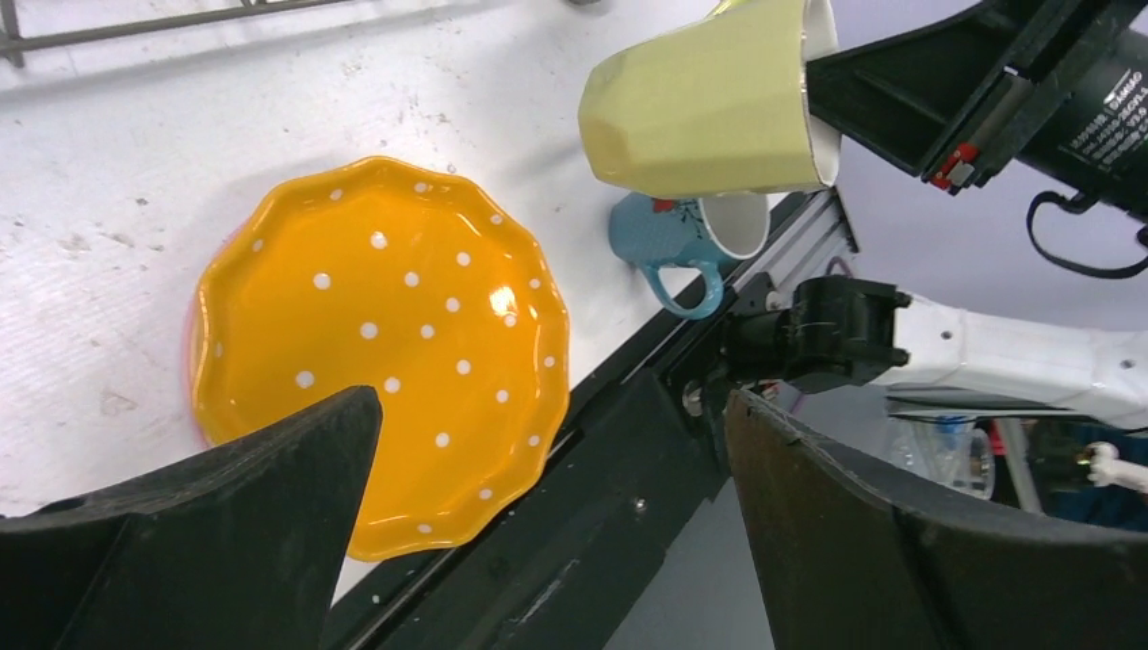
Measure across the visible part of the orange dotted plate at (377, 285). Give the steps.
True size ~ 19.2 cm
Opposite edges: (241, 231), (539, 472)
Size in pixels = sqrt((539 - 241)**2 + (472 - 231)**2) = 383 px
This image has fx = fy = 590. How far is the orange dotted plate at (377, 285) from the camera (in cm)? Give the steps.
Distance from the camera = focal length * true size / size in pixels = 590 * 19.2 / 383 = 29.6 cm
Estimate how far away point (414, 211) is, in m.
0.31
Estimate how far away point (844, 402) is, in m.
0.69
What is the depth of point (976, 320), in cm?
42.9
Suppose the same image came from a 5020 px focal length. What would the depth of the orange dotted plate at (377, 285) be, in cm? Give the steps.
Distance from the camera = focal length * true size / size in pixels = 5020 * 19.2 / 383 = 251.7 cm
